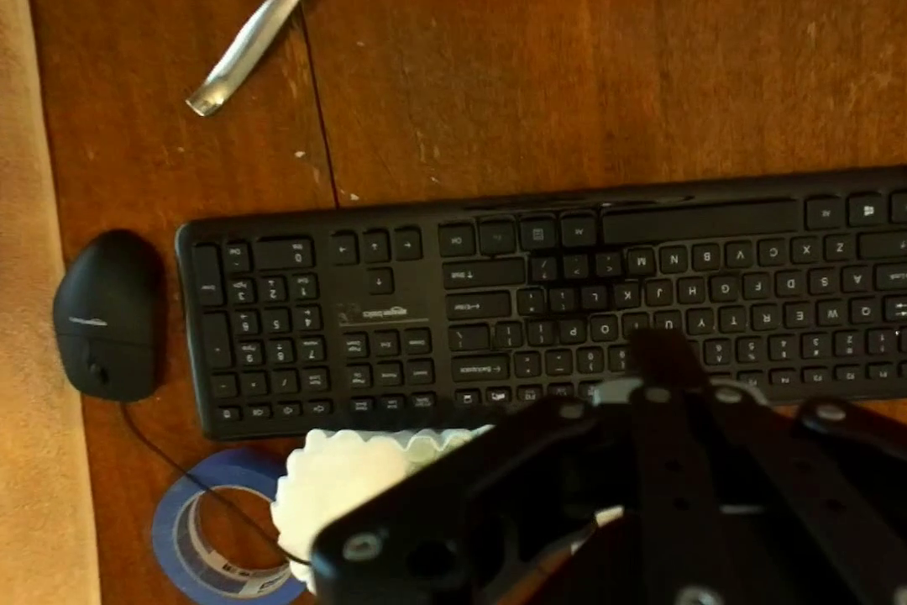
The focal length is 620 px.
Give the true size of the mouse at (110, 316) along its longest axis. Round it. 0.10 m
